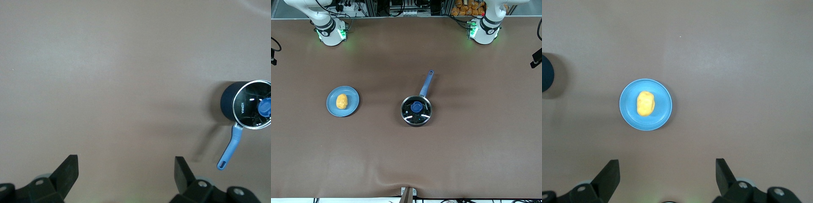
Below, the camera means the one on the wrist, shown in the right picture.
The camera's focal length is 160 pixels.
deeper of the surface at (759, 157) and the surface at (724, 180): The surface at (759, 157)
depth reading for the surface at (706, 55): 61.1 centimetres
real distance the potato seen at (645, 103) to the surface at (625, 162): 28.4 centimetres
the potato seen at (645, 103) depth from viewpoint: 58.9 centimetres
